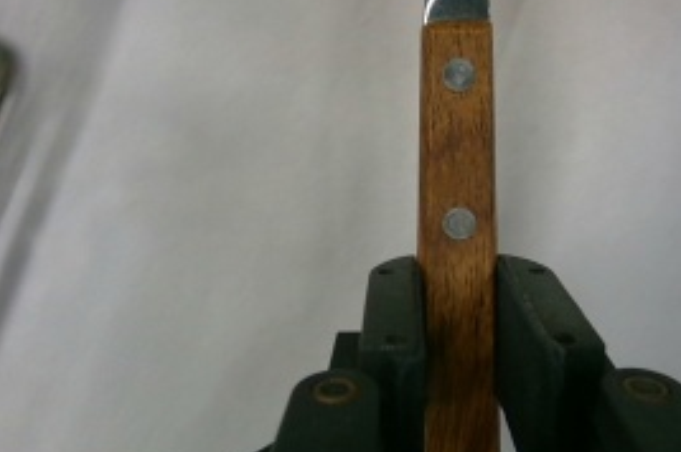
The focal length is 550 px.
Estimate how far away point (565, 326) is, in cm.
7.2
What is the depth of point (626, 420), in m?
0.061
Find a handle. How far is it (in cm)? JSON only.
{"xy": [458, 199], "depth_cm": 8.4}
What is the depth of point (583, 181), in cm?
14.6
